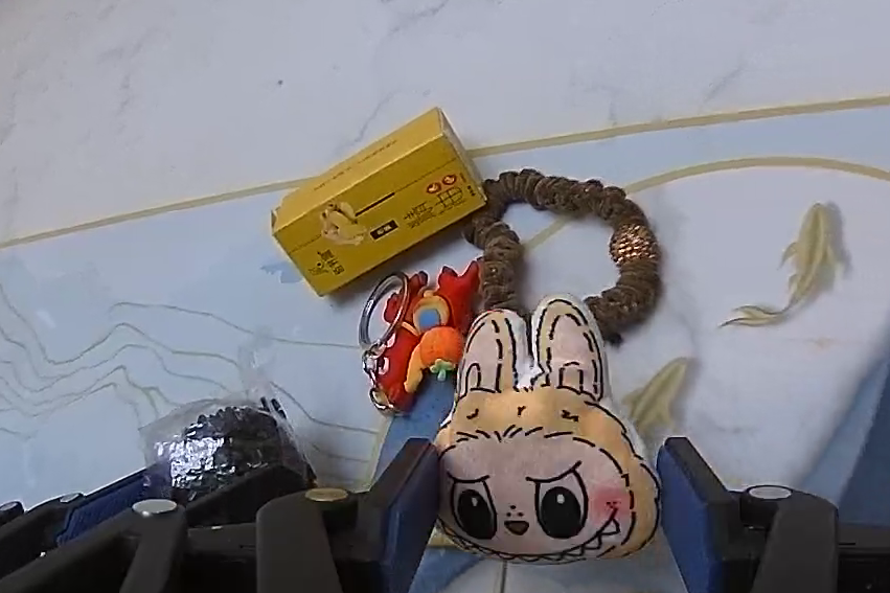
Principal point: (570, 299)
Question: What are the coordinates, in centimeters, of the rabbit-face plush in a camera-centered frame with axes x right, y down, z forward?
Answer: (0.0, 3.4, 13.2)

